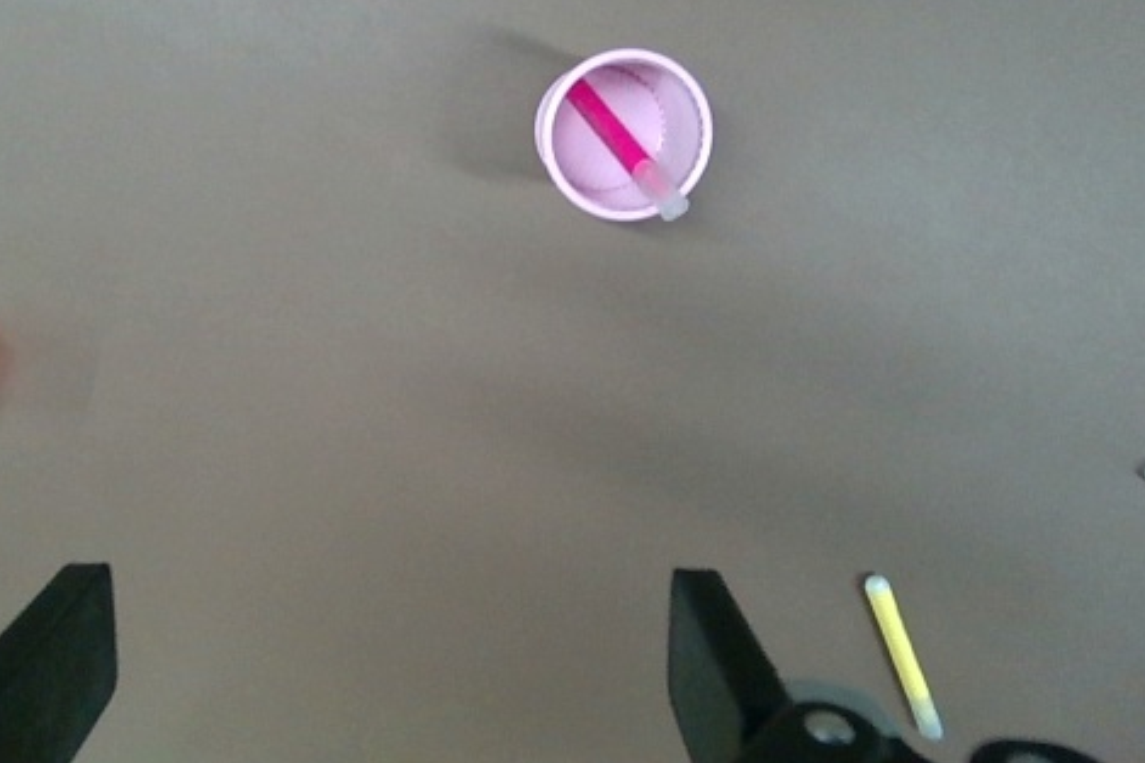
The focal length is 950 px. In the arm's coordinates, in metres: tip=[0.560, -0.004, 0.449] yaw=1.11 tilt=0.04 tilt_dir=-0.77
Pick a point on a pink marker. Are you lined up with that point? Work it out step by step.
Pink marker: pixel (599, 115)
Spot straight below the gripper: (444, 280)
Offset right in the image ≈ 0.092 m
Offset up in the image ≈ 0.103 m
Image right, in the arm's axes = (cos(yaw), sin(yaw)) = (cos(1.11), sin(1.11)) = (0.445, 0.896)
Image up, in the arm's axes = (-sin(yaw), cos(yaw)) = (-0.896, 0.445)
Move = offset right × image right + offset up × image up = 0.092 × (0.445, 0.896) + 0.103 × (-0.896, 0.445) = (-0.051, 0.128) m
Goal = tip + move = (0.560, -0.004) + (-0.051, 0.128) = (0.509, 0.124) m
Distance to move = √((-0.051)² + 0.128²) = 0.138 m
Lined up (within 0.02 m)? 0.138 ≥ 0.02, so no
